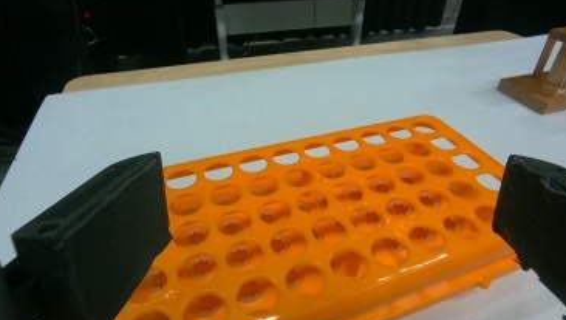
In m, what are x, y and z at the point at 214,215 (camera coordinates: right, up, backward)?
(-0.037, -0.030, -0.186)

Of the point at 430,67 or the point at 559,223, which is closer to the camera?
the point at 559,223

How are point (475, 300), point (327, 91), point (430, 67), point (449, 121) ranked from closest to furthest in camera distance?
point (475, 300) → point (449, 121) → point (327, 91) → point (430, 67)

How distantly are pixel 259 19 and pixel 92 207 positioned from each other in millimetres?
1823

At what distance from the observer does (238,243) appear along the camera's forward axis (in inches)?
6.78

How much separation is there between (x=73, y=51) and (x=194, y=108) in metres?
1.162

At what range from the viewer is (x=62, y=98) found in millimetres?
396

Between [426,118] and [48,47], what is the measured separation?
4.530 ft

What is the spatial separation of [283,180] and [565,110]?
0.370 meters

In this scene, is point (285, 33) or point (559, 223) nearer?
point (559, 223)

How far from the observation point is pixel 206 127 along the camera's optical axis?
1.136ft

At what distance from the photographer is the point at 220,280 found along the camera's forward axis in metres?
0.155

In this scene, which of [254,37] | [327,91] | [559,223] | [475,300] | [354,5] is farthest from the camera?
[254,37]

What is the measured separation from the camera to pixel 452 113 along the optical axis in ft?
1.199

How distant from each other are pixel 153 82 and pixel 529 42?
1.995ft

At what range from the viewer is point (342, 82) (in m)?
0.427

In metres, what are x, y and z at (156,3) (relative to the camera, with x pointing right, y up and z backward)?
(-0.587, 0.730, -1.574)

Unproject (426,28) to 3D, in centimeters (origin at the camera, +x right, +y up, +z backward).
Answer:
(111.0, 102.0, -252.4)

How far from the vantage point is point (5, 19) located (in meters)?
1.098

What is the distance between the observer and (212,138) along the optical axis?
1.087ft

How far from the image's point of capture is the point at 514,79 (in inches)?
15.74

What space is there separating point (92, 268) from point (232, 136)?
0.891ft

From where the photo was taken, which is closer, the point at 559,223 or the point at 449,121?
the point at 559,223
